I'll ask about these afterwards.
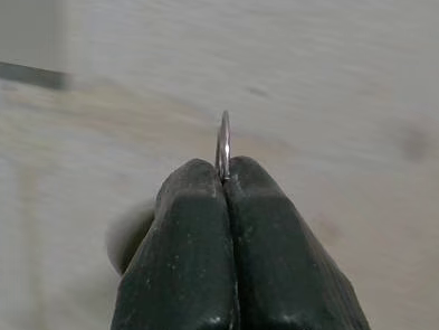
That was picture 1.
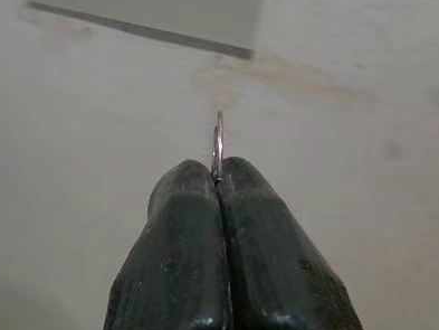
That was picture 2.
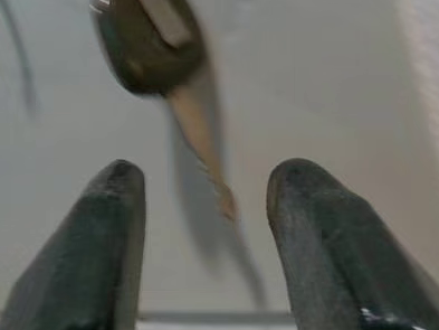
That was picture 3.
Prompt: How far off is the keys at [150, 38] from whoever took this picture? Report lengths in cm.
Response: 12.1 cm.

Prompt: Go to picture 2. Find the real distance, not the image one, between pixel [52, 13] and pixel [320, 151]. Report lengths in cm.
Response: Somewhere around 33.8 cm.

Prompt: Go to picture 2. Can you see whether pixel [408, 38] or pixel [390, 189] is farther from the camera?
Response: The more distant is pixel [390, 189].

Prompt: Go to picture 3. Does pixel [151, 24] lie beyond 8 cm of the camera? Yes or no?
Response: Yes.

